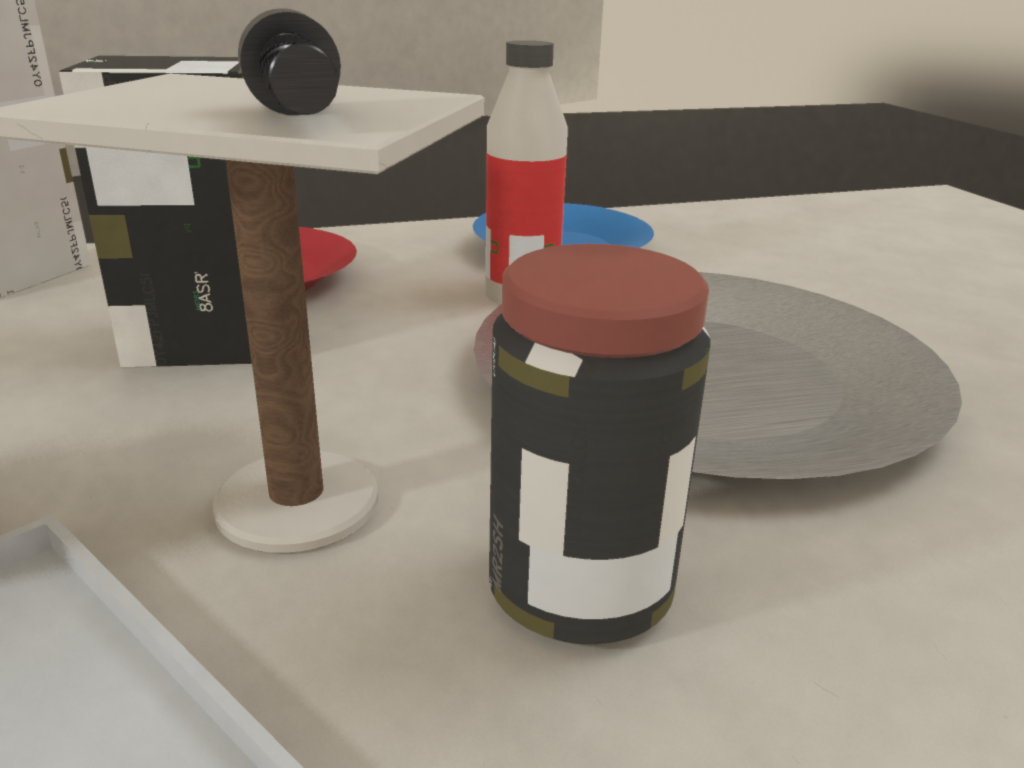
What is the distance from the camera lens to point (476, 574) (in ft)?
1.104

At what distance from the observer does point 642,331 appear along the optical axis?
245 millimetres

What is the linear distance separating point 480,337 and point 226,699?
10.83 inches

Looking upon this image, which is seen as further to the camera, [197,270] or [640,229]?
[640,229]

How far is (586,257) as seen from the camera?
0.935ft

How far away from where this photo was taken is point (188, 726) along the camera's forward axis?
265 mm

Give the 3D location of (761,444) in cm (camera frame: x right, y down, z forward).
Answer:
(12.3, 3.0, 41.7)

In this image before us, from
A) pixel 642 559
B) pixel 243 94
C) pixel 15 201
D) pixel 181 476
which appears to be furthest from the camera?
pixel 15 201

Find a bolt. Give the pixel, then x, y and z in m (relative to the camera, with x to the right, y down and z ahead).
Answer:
(289, 62), at (-0.062, -0.090, 0.237)

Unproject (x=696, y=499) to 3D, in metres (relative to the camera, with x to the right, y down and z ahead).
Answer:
(0.084, 0.053, 0.386)

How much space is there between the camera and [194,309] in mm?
478

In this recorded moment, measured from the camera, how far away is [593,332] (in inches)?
9.65

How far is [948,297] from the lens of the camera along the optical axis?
2.047ft

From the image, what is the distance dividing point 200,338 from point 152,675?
246 millimetres

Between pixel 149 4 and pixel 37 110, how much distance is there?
12.586 feet

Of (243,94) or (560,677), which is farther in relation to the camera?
(243,94)

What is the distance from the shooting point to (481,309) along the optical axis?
581 mm

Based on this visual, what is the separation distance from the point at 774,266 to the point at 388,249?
0.311 m
